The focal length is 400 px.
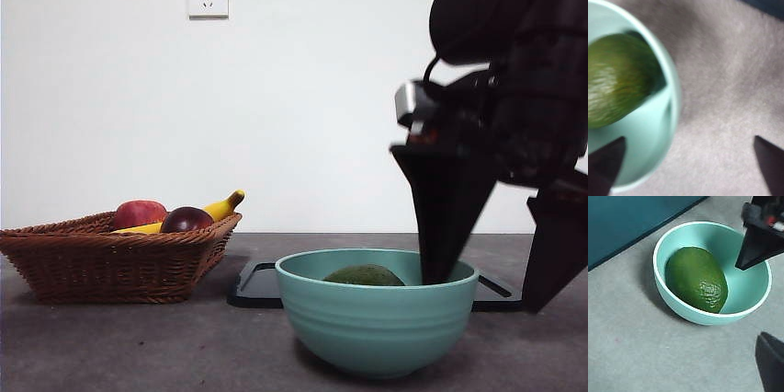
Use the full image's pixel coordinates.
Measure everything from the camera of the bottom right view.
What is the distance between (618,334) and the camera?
0.412 metres

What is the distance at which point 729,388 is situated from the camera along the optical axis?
410 millimetres

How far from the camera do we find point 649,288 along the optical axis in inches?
17.78

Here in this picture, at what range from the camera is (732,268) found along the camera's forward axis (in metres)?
0.461

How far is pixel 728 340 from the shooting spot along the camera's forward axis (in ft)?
1.438

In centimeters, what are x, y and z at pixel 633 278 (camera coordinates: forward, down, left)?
(45.4, -1.8, 5.9)

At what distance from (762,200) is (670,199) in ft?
0.526

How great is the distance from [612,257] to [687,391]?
0.172 metres

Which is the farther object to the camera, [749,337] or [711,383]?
[749,337]

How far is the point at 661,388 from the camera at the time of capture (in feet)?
1.289

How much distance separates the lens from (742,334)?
446 mm

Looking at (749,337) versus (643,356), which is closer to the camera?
(643,356)

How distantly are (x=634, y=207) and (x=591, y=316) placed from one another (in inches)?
6.68

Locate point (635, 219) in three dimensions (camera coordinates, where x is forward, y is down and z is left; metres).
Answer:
(0.499, -0.095, 0.064)

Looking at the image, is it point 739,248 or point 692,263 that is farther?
point 739,248

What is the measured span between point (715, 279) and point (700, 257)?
0.032 metres

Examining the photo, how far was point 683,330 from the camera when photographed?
0.432 meters
